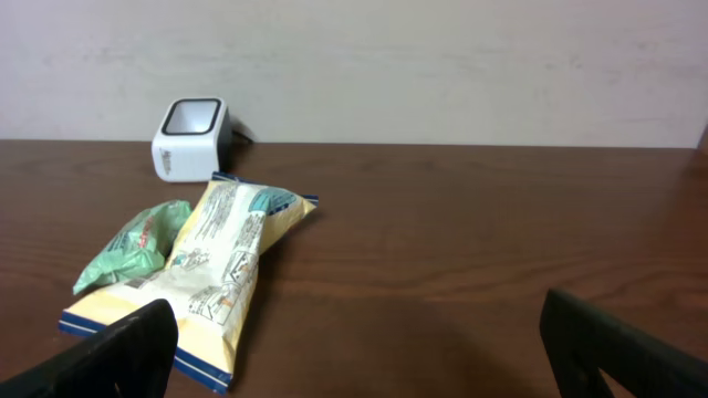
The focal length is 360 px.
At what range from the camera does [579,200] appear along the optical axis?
445mm

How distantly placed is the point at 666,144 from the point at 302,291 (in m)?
0.64

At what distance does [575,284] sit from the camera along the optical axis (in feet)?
1.06

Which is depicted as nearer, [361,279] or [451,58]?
[361,279]

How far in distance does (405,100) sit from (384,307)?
1.193 feet

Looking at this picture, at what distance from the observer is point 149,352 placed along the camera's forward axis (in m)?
0.08

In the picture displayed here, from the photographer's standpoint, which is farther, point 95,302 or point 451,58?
point 451,58

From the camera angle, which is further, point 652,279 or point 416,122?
point 416,122

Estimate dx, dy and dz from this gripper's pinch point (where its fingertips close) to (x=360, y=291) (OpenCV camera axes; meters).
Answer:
(0.008, 0.049, 0.227)

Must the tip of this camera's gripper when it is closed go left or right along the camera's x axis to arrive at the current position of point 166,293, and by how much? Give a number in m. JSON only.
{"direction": "left", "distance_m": 0.135}

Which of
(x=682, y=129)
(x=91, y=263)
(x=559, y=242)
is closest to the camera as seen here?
(x=91, y=263)

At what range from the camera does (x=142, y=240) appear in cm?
32.3

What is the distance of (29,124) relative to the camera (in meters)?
0.62

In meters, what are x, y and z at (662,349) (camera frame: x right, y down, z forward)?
(0.054, 0.027, 0.062)

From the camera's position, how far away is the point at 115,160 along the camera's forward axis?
55.8cm

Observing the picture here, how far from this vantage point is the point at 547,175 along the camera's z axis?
1.650 ft

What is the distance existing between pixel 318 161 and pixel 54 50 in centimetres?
45.1

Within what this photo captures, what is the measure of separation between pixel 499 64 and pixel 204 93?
1.514ft

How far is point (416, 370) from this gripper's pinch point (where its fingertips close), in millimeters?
191

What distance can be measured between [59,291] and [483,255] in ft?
1.33

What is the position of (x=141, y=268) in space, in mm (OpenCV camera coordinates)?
(-186, 62, 315)

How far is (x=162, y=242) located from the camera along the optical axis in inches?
13.38

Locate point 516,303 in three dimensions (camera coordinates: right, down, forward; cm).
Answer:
(14.2, 9.1, 30.6)

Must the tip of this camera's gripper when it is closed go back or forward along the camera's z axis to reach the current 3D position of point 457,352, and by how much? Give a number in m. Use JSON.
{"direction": "forward", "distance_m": 0.173}

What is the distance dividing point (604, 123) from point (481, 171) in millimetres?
238

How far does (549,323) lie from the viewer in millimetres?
91

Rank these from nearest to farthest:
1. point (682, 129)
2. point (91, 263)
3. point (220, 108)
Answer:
point (91, 263) < point (220, 108) < point (682, 129)
